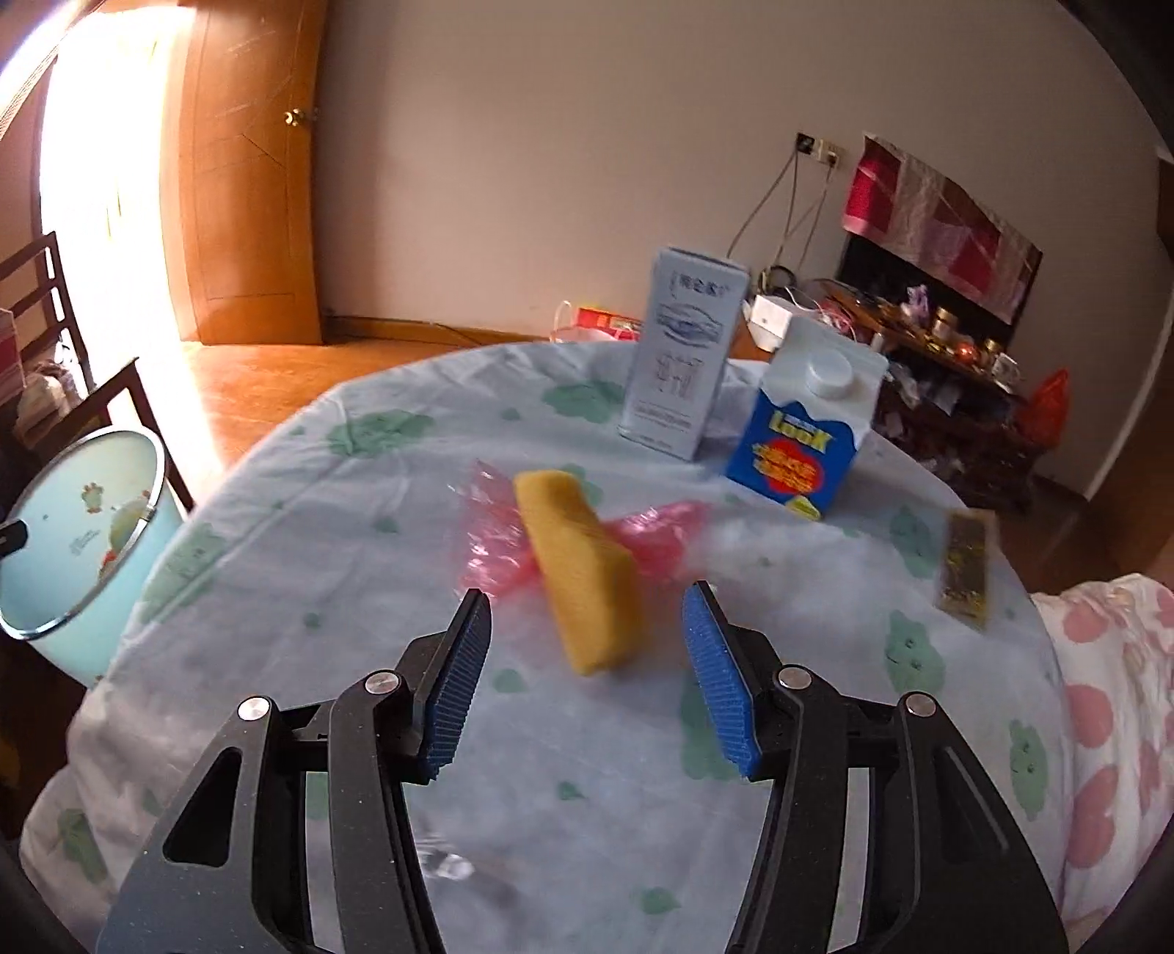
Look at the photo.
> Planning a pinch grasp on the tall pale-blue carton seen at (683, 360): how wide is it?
0.056 meters
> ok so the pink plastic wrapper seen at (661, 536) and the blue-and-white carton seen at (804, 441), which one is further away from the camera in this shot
the blue-and-white carton
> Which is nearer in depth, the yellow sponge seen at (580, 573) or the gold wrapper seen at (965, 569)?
the yellow sponge
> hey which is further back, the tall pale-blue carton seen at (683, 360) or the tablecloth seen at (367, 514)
the tall pale-blue carton
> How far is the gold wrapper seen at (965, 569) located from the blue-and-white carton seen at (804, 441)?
0.157 meters
